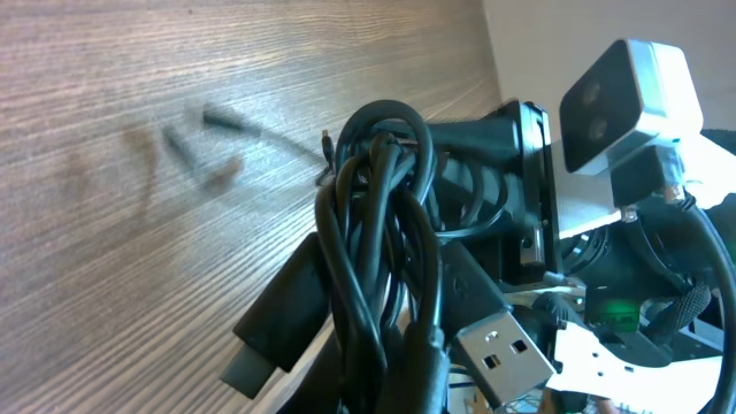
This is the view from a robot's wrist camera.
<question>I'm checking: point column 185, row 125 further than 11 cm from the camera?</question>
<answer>yes</answer>
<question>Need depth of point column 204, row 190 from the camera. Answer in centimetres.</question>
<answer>It's about 27.3 cm away.</answer>
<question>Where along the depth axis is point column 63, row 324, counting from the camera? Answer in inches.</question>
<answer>About 8.1 in.</answer>
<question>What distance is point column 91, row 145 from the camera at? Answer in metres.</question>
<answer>About 0.219 m from the camera.</answer>
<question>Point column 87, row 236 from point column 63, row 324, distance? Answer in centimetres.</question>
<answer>They're about 5.0 cm apart.</answer>
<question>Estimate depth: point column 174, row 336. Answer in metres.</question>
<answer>Somewhere near 0.252 m.</answer>
